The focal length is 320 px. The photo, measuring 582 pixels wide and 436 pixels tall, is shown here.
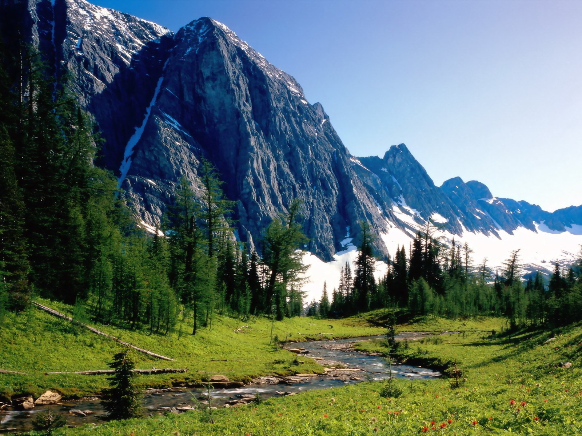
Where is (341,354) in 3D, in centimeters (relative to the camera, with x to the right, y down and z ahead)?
(641, 1749, 4125)

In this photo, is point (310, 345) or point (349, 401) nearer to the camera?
point (349, 401)

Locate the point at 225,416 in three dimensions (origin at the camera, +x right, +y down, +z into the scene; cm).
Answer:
(-311, 946, 1536)

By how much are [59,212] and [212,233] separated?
2102 centimetres

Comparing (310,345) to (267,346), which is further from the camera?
(310,345)

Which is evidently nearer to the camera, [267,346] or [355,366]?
[355,366]

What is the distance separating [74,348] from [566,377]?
1241 inches

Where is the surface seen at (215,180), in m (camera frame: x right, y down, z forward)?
(-10.98, -5.56, 47.09)

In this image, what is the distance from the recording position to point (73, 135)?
45.0m

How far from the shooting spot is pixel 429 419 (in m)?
11.0

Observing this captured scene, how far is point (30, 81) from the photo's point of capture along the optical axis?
39312 millimetres

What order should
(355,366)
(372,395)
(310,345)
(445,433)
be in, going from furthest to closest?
(310,345), (355,366), (372,395), (445,433)

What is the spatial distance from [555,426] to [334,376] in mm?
21511

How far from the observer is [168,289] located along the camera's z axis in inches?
1368

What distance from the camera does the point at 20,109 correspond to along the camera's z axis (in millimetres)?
38188

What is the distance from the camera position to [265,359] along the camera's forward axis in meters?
32.5

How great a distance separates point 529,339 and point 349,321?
155 ft

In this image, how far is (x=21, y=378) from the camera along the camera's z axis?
18.3 metres

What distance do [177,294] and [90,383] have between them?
18722 mm

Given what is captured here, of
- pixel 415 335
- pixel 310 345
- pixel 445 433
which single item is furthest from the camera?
pixel 415 335

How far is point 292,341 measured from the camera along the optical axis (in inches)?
1946

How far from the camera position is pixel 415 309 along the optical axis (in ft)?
248

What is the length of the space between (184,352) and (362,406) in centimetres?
2157
